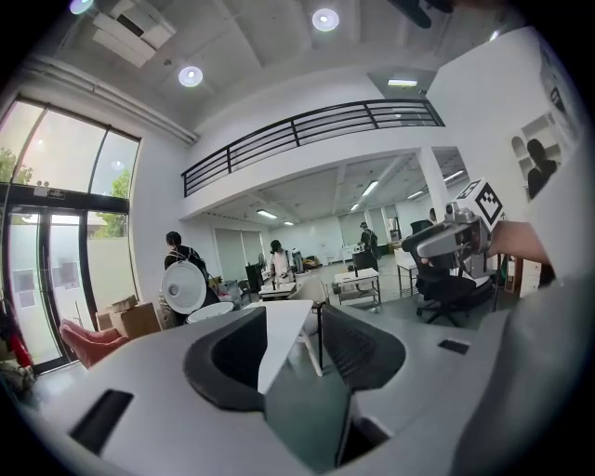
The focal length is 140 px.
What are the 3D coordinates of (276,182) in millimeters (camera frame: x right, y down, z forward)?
(-304, -1010, 2446)

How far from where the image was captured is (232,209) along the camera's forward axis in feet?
13.27

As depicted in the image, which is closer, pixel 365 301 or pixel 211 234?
pixel 365 301

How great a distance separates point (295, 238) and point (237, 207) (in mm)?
2574

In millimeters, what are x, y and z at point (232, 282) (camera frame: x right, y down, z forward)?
(-1723, 1262, 3738)

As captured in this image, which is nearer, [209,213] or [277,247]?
[277,247]

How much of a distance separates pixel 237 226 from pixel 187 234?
2.34 meters

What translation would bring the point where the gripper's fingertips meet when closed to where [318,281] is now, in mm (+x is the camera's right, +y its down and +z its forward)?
(261, 411, 1346)

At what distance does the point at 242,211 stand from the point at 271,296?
10.061ft

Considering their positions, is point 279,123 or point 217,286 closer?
point 279,123

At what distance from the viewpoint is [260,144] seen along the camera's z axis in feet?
8.41

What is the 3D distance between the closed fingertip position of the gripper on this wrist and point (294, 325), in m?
0.76

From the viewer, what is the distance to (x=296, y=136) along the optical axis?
7.730 ft

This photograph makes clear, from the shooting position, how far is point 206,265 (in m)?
3.53

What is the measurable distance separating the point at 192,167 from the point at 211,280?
3.07 metres

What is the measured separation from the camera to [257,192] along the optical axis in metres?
3.09

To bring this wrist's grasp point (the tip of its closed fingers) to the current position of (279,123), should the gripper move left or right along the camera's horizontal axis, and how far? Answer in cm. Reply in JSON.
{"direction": "left", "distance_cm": 29.2}

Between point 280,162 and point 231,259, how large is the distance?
3.75 m

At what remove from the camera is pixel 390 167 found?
2.96m

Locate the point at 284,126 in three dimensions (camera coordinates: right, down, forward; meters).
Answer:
(-0.169, -2.267, 2.419)

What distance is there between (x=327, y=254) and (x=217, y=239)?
3996 millimetres

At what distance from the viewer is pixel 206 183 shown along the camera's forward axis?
2927mm

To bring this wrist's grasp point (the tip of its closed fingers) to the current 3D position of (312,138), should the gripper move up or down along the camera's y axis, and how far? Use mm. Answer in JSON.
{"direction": "up", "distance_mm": 1922}

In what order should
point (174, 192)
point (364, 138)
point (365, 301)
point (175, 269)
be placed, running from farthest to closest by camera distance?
1. point (174, 192)
2. point (365, 301)
3. point (364, 138)
4. point (175, 269)

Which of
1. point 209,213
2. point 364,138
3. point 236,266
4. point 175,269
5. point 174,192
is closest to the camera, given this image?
point 175,269

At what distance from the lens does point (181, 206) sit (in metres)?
2.88

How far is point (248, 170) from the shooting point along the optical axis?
94.78 inches
